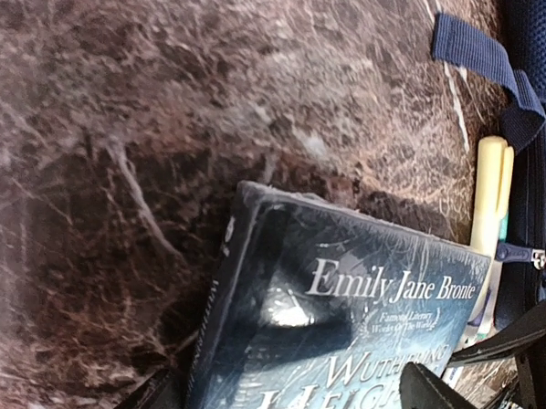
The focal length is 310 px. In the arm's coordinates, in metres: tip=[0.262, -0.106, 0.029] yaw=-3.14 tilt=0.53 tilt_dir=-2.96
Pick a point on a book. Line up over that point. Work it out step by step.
Book: at (331, 296)
Spot straight below the gripper: (291, 386)
Offset right in the image ~ 0.014 m
Offset up in the image ~ 0.031 m
Image right, in the arm's axes = (cos(yaw), sin(yaw)) = (cos(-3.14), sin(-3.14)) = (-1.000, -0.002)
Image up, in the arm's axes = (-sin(yaw), cos(yaw)) = (0.002, -1.000)
Move = offset right * image right + offset up * image up = 0.014 * (-1.000, -0.002) + 0.031 * (0.002, -1.000) = (-0.014, -0.031) m
Goal = tip + move = (0.262, -0.106) + (-0.014, -0.031) = (0.248, -0.137) m
Distance to move = sqrt((-0.014)**2 + (-0.031)**2) = 0.034 m
Lined up already (within 0.02 m)? 0.034 >= 0.02, so no
